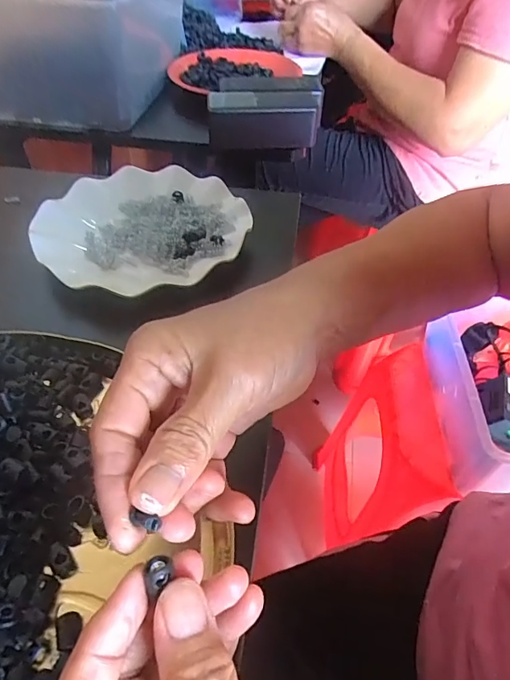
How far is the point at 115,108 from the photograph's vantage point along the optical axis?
0.574m

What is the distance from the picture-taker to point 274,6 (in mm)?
837

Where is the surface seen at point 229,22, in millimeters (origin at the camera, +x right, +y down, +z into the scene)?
(-51, -640, 916)

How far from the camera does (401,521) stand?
580 mm

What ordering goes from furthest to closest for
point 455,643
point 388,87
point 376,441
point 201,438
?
point 376,441
point 388,87
point 455,643
point 201,438

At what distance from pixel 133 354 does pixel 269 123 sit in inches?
17.08

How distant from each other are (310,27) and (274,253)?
525 mm

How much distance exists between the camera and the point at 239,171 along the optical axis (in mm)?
598

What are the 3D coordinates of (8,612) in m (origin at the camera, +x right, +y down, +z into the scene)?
(-0.115, 0.127, 0.211)

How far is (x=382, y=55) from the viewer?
0.698m

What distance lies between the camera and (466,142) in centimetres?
69.0

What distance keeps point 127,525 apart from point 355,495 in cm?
98.2

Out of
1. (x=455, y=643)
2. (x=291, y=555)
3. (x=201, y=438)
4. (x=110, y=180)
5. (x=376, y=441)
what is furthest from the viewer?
(x=376, y=441)

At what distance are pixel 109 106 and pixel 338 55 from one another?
1.351ft

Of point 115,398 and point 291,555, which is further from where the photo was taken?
point 291,555

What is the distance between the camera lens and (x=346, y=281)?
0.252m

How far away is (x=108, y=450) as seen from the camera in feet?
0.584

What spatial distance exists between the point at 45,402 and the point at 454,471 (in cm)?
48.7

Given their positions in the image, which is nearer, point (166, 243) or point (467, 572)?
point (467, 572)

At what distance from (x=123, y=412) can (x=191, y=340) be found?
0.041 m

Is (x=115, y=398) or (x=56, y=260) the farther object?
(x=56, y=260)

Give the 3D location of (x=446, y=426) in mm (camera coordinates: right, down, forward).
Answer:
(249, 113, 591)

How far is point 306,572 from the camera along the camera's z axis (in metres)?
0.417
